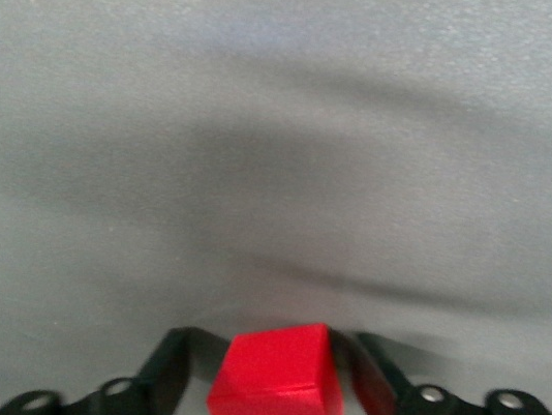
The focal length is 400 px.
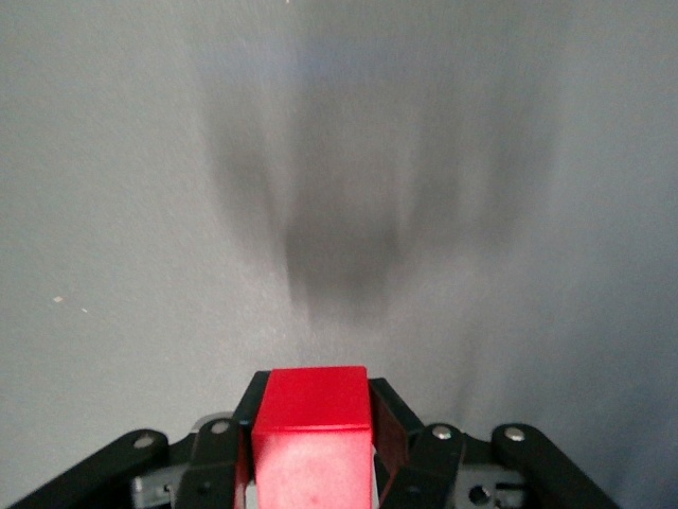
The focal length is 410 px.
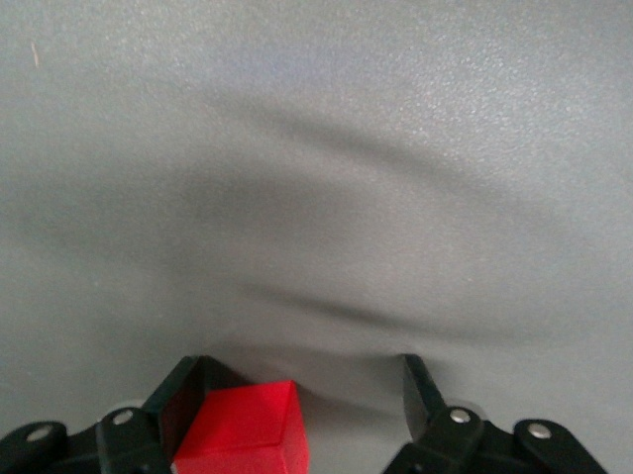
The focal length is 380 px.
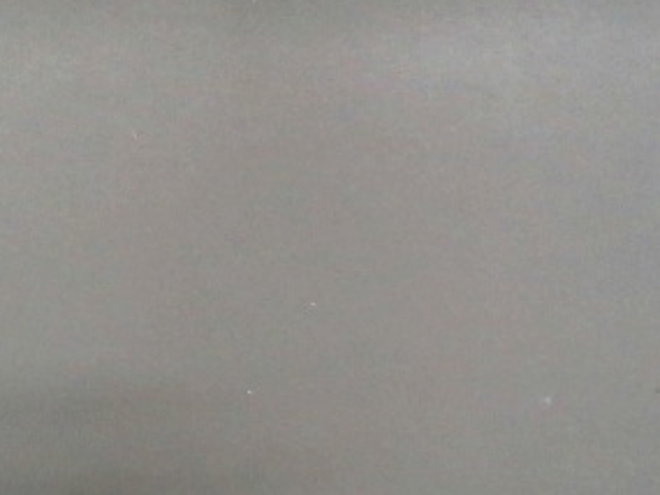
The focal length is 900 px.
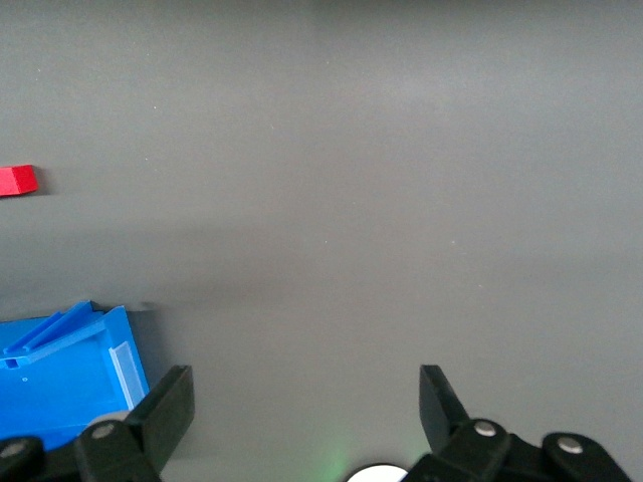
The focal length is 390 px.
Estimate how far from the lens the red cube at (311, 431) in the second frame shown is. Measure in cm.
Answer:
11.4
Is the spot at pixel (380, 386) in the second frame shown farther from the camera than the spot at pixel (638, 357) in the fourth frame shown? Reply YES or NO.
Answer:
NO
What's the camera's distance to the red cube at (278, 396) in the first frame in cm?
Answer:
11.0
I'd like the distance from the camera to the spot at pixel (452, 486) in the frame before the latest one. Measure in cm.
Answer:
58.2
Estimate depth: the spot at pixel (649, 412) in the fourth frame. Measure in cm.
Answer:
57.8
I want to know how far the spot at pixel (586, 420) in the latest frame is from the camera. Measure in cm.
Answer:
69.1
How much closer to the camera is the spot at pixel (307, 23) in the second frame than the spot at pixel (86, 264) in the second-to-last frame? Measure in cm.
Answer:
40.5
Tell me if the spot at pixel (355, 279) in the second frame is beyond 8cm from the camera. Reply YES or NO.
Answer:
YES
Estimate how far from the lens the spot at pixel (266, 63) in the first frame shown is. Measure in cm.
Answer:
12.5
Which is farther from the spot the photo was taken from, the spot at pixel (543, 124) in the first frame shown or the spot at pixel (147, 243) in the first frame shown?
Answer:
spot at pixel (147, 243) in the first frame shown
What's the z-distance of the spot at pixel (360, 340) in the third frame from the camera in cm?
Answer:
14.4
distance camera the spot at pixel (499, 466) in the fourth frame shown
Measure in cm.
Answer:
58.1
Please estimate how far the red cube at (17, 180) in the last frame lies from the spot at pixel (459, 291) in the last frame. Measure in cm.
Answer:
64.1
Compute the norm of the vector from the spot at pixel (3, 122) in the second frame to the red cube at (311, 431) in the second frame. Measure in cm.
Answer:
17.0
